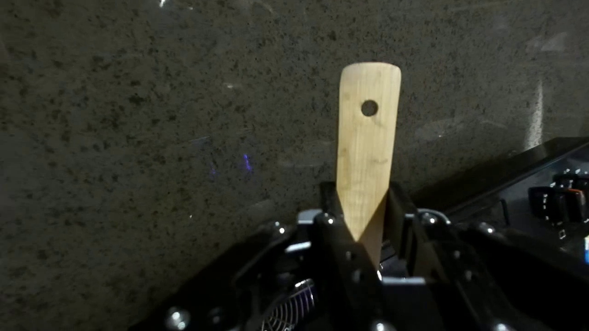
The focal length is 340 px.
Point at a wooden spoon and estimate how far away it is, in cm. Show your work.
Pixel: (368, 147)
Endpoints: (336, 160), (391, 166)
Span in the image = √((391 − 336)² + (166 − 160)²) = 55 px
Real span ≈ 2.5 cm
Depth = focal length × real span / span in the image = 340 × 2.5 / 55 = 15.5 cm
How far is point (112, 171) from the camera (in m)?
0.327
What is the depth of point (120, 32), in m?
0.303
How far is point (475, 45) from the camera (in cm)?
52.3
